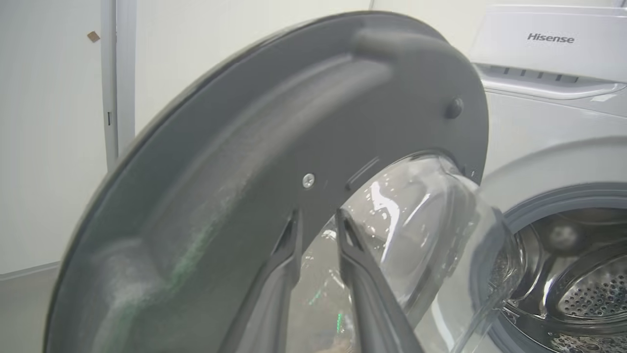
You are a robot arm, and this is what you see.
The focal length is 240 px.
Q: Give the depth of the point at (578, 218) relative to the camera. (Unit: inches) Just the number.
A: 20.6
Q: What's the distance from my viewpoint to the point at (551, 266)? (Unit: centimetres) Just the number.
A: 57.3
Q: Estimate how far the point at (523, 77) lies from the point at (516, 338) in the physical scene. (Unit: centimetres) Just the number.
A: 41.5
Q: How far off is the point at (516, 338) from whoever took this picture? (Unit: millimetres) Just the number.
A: 380
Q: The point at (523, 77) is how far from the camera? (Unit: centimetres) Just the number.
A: 33.7
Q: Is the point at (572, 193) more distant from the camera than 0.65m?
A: no
